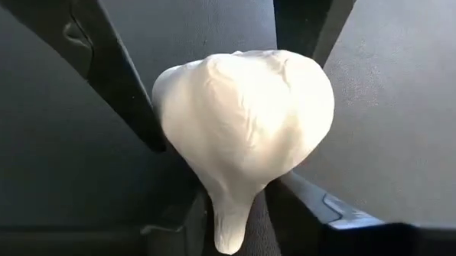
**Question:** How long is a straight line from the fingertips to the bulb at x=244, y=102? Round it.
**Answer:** 5 centimeters

